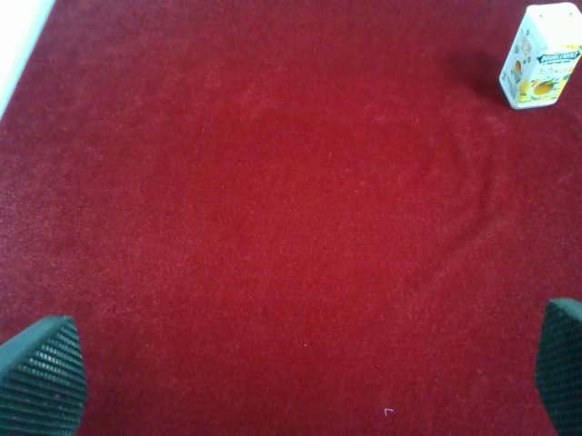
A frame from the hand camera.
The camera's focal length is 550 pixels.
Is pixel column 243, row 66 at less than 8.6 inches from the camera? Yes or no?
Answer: no
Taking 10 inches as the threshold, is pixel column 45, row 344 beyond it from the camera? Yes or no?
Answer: no
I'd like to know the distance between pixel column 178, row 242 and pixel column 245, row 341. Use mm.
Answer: 94
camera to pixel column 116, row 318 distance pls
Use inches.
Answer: 15.0
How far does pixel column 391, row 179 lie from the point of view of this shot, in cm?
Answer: 44.9
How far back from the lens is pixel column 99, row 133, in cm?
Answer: 47.0
